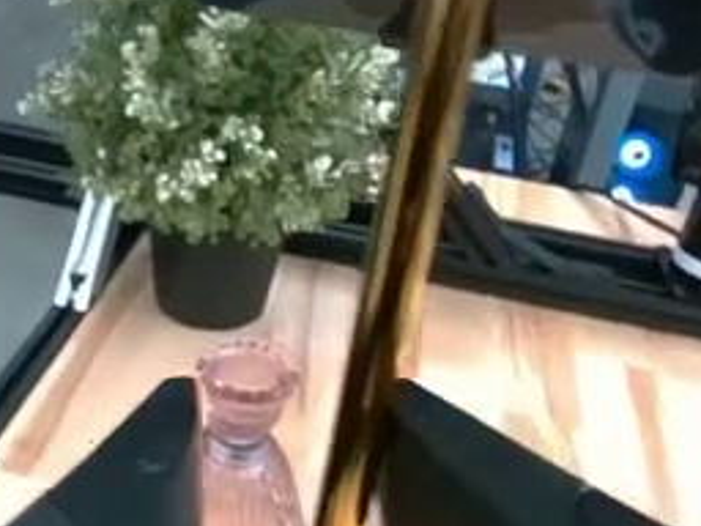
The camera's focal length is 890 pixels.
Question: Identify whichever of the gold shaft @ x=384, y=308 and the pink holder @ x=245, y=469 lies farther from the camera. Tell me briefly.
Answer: I think the pink holder.

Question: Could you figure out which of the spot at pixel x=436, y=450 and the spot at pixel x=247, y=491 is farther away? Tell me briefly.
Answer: The spot at pixel x=247, y=491 is more distant.

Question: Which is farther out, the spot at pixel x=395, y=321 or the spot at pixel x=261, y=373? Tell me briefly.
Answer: The spot at pixel x=261, y=373.

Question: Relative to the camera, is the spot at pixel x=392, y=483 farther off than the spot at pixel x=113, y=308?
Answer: nope

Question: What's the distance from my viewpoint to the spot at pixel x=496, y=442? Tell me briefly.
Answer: Approximately 0.088 m.

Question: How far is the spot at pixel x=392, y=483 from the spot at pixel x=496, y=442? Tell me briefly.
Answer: My estimate is 0.015 m.

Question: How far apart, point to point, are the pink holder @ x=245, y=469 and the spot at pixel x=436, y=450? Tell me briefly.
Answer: I'd say 0.269 m.

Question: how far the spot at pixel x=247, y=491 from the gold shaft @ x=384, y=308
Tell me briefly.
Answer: ~0.265 m

